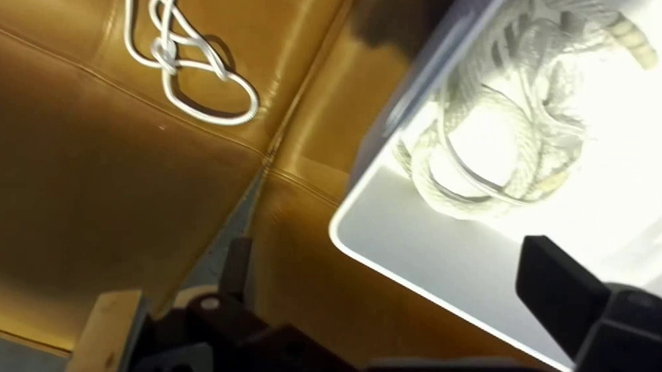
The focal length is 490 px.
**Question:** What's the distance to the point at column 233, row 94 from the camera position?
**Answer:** ~49.7 cm

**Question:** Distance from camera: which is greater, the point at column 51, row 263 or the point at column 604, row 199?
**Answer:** the point at column 604, row 199

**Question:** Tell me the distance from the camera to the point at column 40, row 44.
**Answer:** ~48.2 cm

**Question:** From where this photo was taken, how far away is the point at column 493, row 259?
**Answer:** ~52.2 cm

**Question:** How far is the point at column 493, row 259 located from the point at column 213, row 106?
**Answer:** ~33.5 cm

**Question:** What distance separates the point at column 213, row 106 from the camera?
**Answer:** ~50.3 cm

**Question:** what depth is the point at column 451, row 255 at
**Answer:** ~48.9 cm

